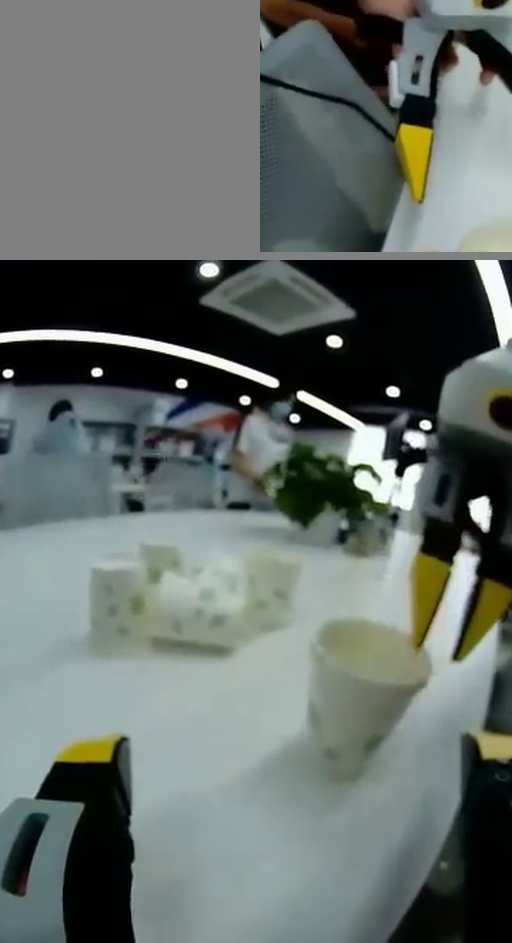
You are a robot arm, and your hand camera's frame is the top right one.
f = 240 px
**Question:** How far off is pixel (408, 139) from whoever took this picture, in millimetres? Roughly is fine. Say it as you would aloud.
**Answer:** one hundred fifty-eight millimetres

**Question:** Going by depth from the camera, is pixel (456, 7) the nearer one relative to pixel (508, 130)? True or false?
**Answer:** true

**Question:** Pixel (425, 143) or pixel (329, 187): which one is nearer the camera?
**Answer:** pixel (425, 143)

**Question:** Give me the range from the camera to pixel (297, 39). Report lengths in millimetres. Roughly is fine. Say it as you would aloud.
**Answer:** one hundred ninety-three millimetres

